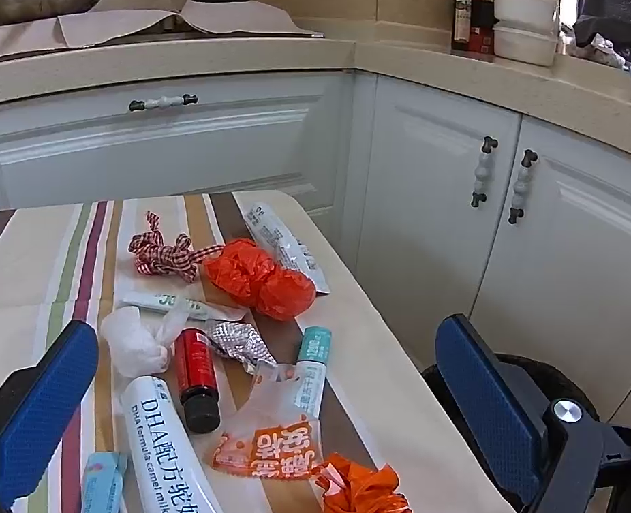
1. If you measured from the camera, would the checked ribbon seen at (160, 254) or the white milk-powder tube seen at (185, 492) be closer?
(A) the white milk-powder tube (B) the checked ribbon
A
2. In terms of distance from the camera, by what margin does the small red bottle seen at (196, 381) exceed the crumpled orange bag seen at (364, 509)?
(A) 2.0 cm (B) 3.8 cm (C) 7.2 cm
C
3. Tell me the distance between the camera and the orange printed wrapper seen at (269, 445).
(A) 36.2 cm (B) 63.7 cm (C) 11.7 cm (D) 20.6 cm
D
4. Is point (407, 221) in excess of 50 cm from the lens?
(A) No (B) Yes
B
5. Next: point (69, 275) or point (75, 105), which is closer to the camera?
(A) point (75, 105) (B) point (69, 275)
B
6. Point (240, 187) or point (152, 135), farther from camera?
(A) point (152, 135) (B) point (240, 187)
B
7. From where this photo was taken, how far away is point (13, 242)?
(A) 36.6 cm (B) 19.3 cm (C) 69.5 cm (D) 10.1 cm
A
